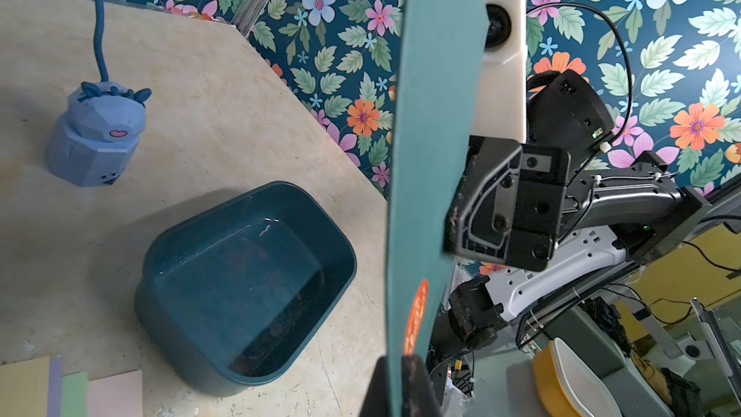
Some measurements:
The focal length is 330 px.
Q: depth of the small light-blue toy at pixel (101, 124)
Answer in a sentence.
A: From the lens, the small light-blue toy at pixel (101, 124) is about 11.8 in away.
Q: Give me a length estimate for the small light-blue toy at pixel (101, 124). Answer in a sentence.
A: The estimated length of the small light-blue toy at pixel (101, 124) is 4.0 in.
